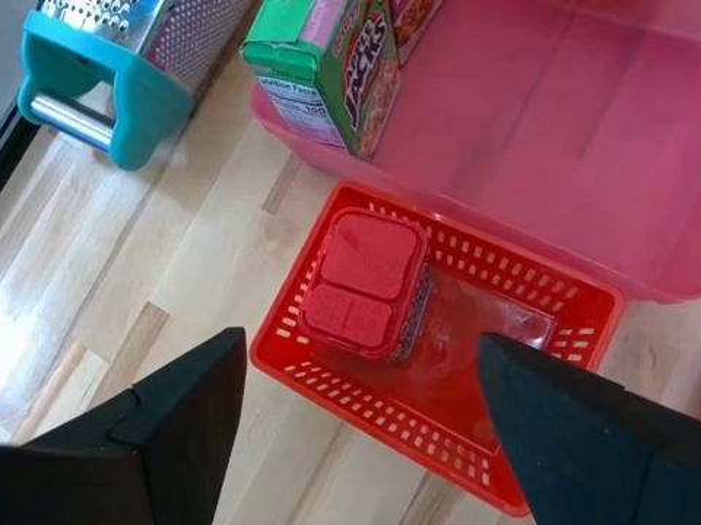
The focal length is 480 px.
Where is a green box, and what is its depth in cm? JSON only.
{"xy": [320, 48], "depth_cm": 20.6}
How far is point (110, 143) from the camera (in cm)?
31.6
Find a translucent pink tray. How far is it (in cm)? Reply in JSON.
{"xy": [583, 136], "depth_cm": 28.9}
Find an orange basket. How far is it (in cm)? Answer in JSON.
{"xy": [411, 401], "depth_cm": 27.8}
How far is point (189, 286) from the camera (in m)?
0.334
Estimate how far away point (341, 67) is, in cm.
22.9
